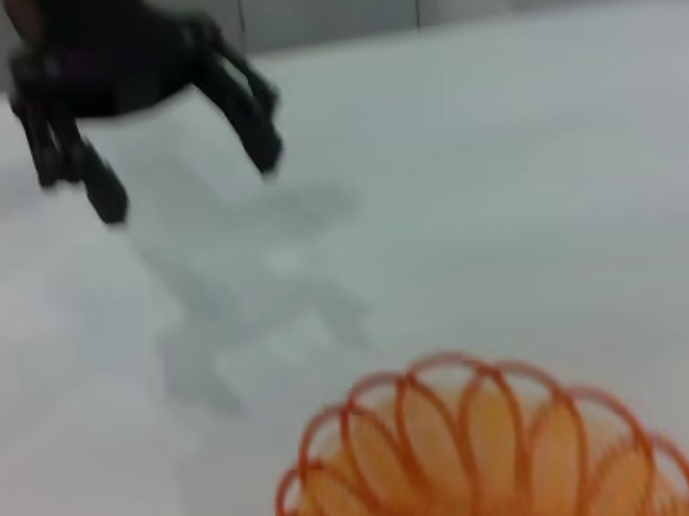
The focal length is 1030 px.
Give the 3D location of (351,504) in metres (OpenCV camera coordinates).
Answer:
(0.002, 0.086, 0.358)

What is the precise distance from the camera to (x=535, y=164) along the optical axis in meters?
0.64

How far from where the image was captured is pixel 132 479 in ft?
1.43

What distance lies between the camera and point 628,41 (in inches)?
31.35

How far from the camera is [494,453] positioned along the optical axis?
0.38 meters

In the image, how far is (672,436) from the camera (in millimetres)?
435

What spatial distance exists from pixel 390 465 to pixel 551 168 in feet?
1.02

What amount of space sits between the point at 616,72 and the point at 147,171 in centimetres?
34.2

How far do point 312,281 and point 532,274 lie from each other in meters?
0.12

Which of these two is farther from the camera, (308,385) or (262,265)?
(262,265)

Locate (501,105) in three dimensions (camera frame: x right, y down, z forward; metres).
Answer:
(0.109, -0.106, 0.718)

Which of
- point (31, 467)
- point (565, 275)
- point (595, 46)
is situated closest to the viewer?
point (31, 467)

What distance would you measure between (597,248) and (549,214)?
0.140 feet

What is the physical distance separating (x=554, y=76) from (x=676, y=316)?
29.6cm

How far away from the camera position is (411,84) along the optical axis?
2.478 feet

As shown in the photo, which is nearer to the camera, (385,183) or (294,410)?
(294,410)

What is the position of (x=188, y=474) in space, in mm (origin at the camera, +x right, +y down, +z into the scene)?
(-65, 91, 435)

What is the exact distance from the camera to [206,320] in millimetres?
527

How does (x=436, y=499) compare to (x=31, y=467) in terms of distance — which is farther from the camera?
(x=31, y=467)

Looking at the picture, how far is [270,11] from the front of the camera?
2.34 metres

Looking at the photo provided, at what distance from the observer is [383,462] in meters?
0.38

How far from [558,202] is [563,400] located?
248 mm

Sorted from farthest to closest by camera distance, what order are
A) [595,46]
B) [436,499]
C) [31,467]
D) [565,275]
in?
[595,46]
[565,275]
[31,467]
[436,499]
